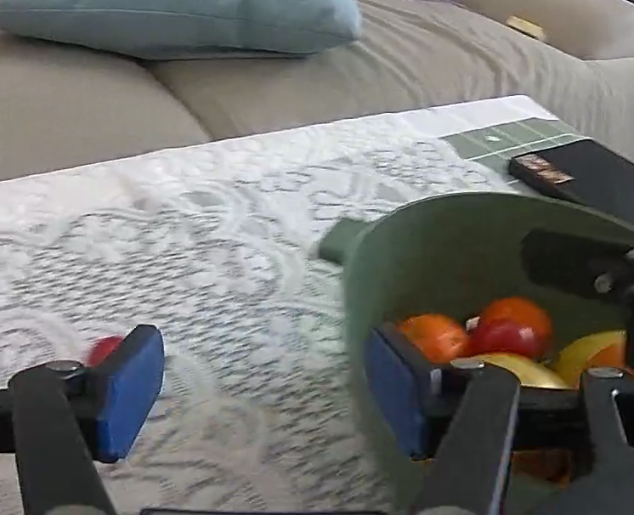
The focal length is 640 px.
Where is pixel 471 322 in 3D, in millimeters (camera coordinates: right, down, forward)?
(83, 36, 334)

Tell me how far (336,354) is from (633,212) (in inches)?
12.03

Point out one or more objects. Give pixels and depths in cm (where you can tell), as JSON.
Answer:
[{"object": "small red fruit", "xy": [105, 351]}, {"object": "green bowl", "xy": [439, 249], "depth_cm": 31.9}]

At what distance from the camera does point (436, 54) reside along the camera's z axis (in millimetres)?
825

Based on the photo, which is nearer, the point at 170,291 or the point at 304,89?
the point at 170,291

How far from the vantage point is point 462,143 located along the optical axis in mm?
598

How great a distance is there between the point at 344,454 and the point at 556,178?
34.5cm

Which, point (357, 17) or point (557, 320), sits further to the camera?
point (357, 17)

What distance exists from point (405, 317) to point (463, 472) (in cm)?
24.4

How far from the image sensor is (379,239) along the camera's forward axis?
284 mm

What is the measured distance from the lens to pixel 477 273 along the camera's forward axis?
33.3 cm

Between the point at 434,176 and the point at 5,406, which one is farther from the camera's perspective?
the point at 434,176

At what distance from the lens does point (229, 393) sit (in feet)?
0.99

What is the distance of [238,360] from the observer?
1.056 ft

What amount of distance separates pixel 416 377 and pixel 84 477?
61 mm

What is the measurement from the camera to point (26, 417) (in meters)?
0.08

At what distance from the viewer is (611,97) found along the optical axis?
3.241ft

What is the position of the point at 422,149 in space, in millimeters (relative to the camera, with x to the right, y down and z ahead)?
(98, -97, 570)
